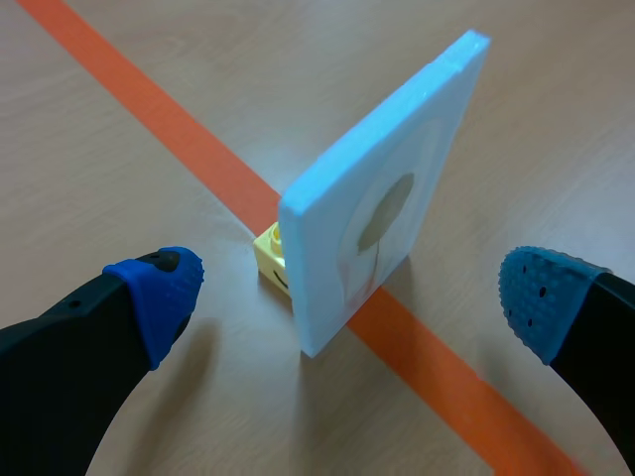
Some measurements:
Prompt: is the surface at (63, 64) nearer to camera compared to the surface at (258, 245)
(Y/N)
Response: N

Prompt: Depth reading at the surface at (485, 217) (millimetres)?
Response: 163 mm

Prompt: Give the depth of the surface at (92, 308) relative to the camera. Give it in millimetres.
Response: 75 mm

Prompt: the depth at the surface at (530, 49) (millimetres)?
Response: 228 mm

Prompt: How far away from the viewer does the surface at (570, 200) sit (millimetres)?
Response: 170 mm

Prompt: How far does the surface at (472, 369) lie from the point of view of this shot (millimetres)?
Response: 130 mm

